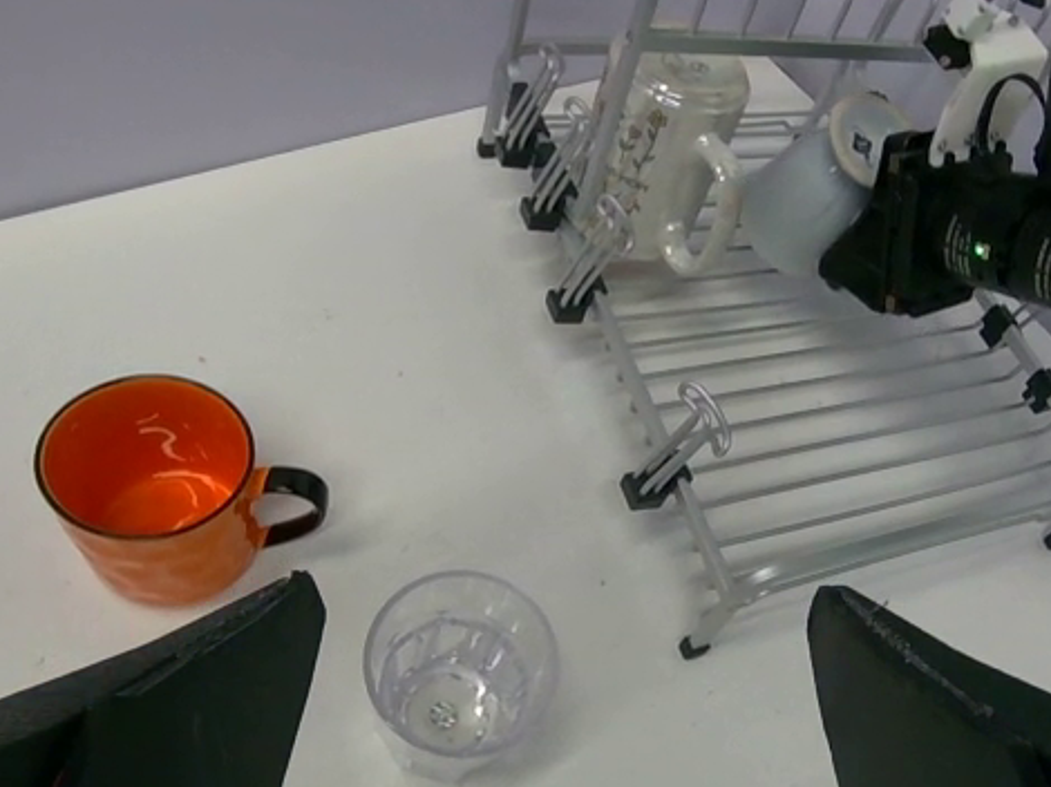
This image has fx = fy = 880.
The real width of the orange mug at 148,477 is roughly 8.8 cm.
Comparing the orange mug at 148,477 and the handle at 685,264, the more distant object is the handle.
